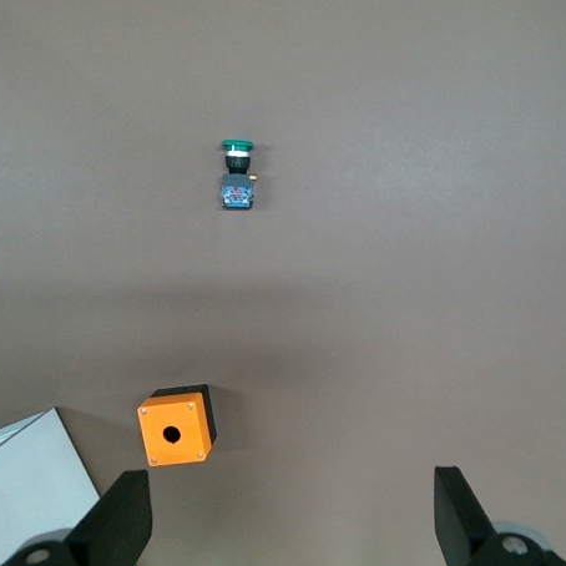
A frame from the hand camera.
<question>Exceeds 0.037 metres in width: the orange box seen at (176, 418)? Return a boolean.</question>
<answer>True</answer>
